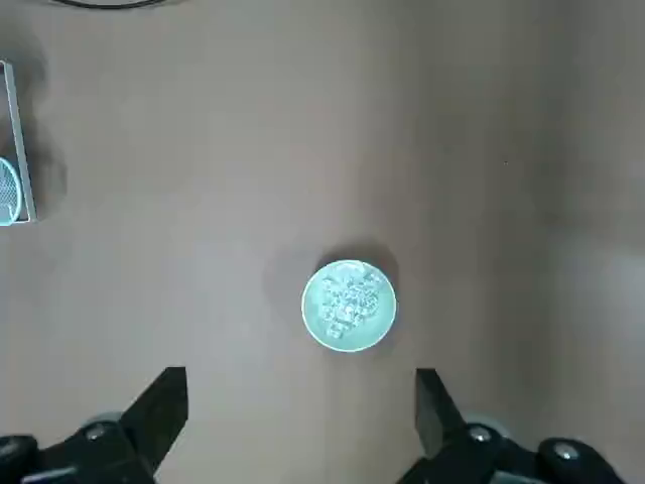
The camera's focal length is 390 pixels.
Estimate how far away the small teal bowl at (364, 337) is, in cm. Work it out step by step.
Real size ≈ 13.8 cm
Opposite edges: (301, 306), (396, 306)
Apparent size = 396 − 301 = 95 px
Distance = focal length × real size ÷ apparent size = 390 × 13.8 ÷ 95 = 56.7 cm
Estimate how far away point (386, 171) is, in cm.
58.6
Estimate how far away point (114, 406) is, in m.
0.627
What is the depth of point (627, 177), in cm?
58.9
